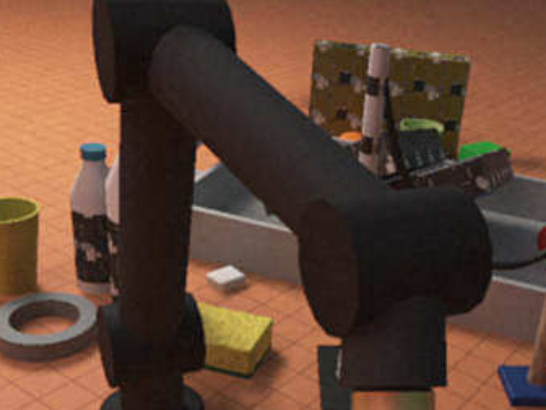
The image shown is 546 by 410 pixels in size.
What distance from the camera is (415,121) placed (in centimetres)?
144.5

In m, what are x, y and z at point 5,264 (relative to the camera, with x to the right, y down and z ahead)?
(-0.316, 0.073, 0.984)

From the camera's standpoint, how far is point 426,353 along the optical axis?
1.273ft

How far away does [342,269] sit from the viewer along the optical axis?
393mm

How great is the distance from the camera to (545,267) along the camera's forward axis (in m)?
1.135

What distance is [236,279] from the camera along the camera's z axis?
1.039m

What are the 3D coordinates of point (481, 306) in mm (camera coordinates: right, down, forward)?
(265, 128, 961)

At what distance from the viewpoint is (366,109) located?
723 mm

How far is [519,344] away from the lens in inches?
37.24

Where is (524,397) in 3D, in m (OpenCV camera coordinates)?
(0.276, 0.212, 0.823)

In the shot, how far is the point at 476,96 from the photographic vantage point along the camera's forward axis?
2013 millimetres

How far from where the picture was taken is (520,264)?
78.7 centimetres
